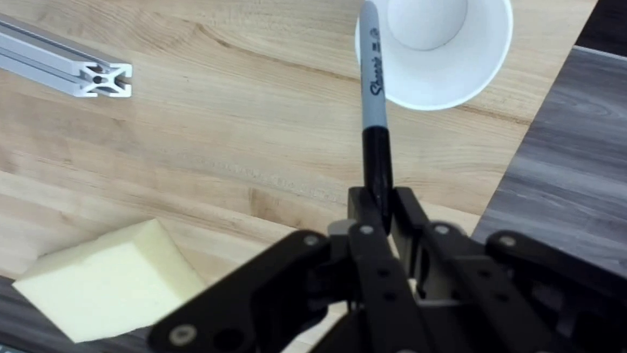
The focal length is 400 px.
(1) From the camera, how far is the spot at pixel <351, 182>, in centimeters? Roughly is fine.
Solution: 43 centimeters
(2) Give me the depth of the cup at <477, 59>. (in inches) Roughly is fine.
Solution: 12 inches
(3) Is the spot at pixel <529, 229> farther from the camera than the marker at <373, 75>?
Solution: Yep
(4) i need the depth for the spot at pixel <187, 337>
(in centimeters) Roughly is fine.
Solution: 8 centimeters
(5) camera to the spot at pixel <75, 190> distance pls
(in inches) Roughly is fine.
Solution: 20 inches
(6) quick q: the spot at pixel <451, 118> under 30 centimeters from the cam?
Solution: Nope
